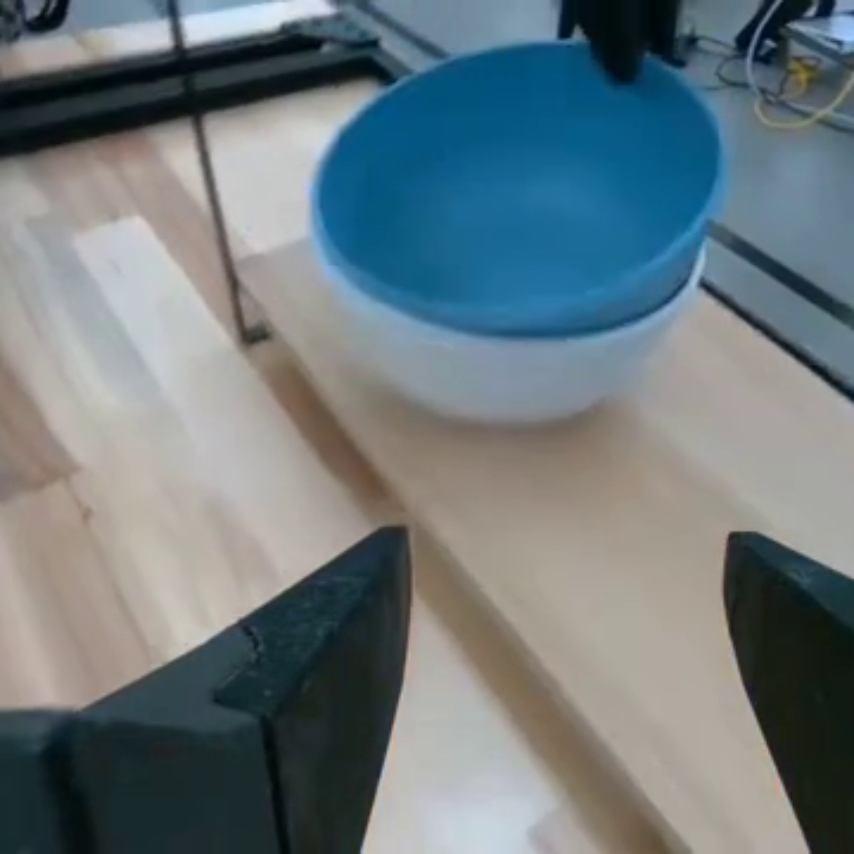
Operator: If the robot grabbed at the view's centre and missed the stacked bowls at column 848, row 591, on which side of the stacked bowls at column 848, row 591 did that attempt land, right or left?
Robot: left
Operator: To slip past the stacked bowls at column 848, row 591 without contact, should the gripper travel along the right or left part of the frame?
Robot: left
